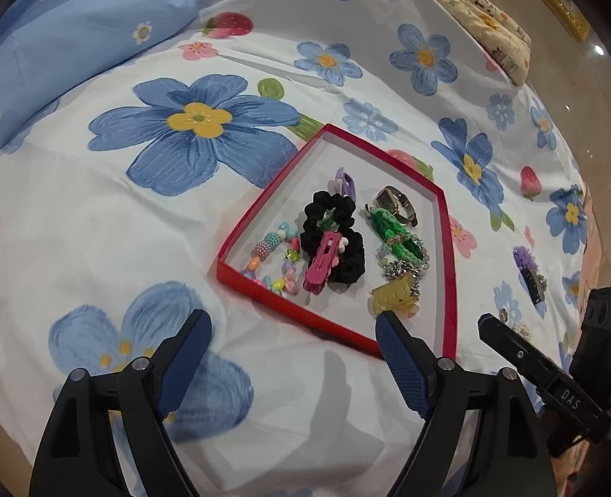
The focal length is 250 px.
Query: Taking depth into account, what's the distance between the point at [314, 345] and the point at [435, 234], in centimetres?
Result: Just about 24.9 centimetres.
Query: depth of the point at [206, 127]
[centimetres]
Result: About 25.9 centimetres from the camera.
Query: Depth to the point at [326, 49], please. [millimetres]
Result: Looks like 403 millimetres.
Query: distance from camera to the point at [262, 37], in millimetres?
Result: The depth is 382 millimetres.
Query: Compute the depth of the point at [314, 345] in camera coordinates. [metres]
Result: About 0.151 metres from the camera.
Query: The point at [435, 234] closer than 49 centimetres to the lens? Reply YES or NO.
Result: YES
